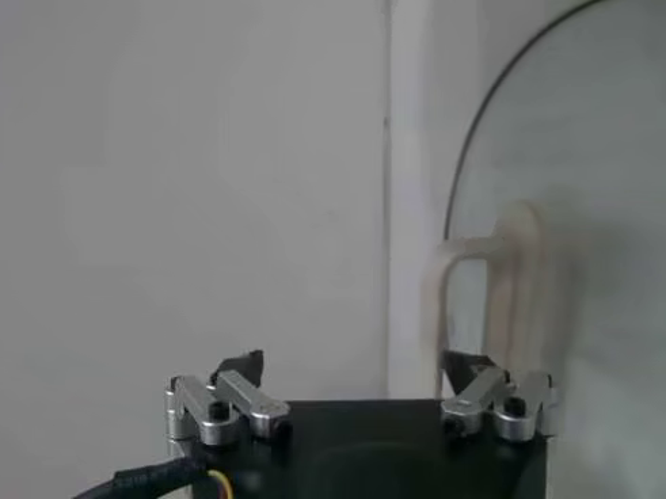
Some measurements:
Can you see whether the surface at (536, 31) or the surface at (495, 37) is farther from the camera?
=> The surface at (495, 37).
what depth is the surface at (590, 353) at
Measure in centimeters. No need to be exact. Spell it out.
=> Twenty centimetres.
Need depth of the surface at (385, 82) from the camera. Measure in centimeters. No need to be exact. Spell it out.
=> Fifty-two centimetres.
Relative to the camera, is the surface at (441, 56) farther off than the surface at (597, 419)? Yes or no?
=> Yes.
